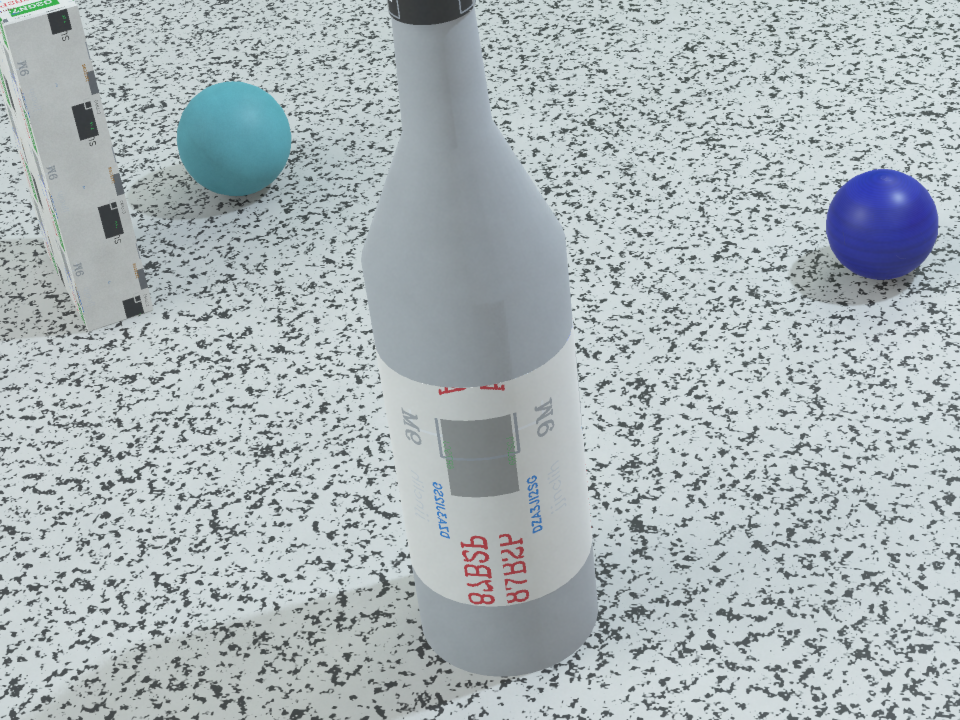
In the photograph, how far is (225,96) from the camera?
1.063 meters

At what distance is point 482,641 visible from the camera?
2.475ft

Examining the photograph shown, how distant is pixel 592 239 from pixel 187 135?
0.242 meters

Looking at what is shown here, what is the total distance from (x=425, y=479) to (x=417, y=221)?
0.112m

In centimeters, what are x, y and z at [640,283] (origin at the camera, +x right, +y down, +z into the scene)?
(8.5, -4.1, 98.5)

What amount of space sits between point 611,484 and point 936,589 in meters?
0.156

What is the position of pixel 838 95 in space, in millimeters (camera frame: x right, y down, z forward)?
(217, -160, 1125)

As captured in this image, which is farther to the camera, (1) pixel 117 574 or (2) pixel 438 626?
(1) pixel 117 574

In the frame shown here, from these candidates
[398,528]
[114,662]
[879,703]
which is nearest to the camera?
[879,703]

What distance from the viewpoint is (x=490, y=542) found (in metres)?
0.721

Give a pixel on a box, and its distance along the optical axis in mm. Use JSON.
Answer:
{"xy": [70, 159], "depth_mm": 944}

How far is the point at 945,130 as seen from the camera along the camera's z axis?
107.9 cm

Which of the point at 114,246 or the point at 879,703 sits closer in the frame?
the point at 879,703

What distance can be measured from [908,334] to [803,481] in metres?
0.125

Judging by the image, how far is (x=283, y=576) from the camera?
2.716 ft

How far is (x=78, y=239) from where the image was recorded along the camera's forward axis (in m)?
0.969

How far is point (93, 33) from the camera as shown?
130.3 cm

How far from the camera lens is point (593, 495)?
0.851m
